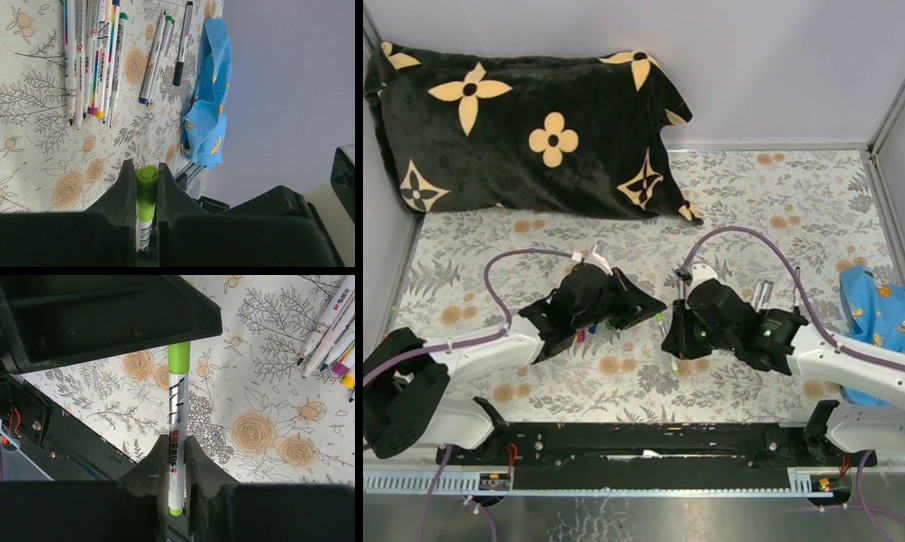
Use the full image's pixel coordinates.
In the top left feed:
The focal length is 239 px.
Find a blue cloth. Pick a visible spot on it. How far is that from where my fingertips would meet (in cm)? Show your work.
Where the fingertips would meet: pixel (149, 166), depth ≈ 14.9 cm
Blue cloth: pixel (208, 94), depth ≈ 51.3 cm
Forward = object depth − fingertip depth = 51.3 − 14.9 = 36.4 cm
Right of the fingertips ≈ 12.0 cm
Down from the fingertips ≈ -10.7 cm
Total distance = √(forward² + right² + down²) = √(36.4² + 12.0² + (-10.7)²) = 39.8 cm
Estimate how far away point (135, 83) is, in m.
0.321
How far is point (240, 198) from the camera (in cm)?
74.0
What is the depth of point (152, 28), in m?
0.326
